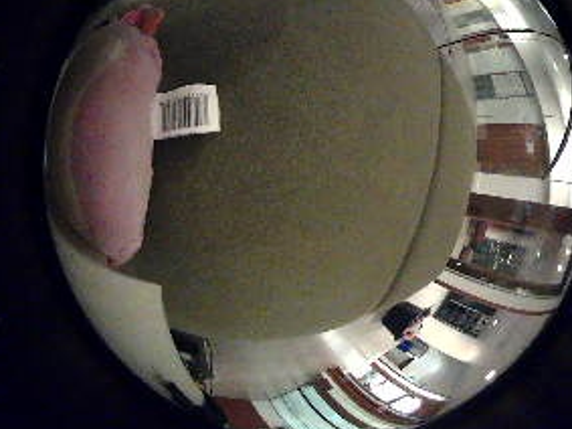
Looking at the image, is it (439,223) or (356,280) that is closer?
(356,280)

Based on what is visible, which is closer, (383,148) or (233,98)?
(233,98)

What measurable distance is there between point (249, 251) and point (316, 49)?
175 millimetres

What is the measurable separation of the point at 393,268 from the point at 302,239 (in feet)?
0.647

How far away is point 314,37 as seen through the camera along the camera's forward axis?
68mm

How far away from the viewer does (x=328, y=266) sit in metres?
0.157

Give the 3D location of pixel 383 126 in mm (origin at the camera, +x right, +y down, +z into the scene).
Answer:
(101, -88, 118)

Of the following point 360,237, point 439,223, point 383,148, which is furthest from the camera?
point 439,223

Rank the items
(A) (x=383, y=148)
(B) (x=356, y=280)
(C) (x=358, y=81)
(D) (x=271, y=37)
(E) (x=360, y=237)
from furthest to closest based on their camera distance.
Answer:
(B) (x=356, y=280), (E) (x=360, y=237), (A) (x=383, y=148), (C) (x=358, y=81), (D) (x=271, y=37)

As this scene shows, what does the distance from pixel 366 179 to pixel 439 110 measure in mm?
256

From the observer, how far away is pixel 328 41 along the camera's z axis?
71mm

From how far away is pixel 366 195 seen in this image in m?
0.141

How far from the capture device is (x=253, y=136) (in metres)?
0.090

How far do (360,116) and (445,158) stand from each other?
0.877 ft

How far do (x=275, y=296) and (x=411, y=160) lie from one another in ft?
0.755

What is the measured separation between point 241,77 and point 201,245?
0.392 feet

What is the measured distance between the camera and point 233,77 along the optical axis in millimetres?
71

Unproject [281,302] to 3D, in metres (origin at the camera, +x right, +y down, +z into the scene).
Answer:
(-0.007, 0.093, 0.157)

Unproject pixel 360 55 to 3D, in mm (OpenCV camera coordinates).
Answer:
(68, -153, 81)

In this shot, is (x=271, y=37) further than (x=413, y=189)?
No

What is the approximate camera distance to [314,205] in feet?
0.409

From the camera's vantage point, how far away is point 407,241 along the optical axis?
0.210m

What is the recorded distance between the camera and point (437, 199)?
0.210m
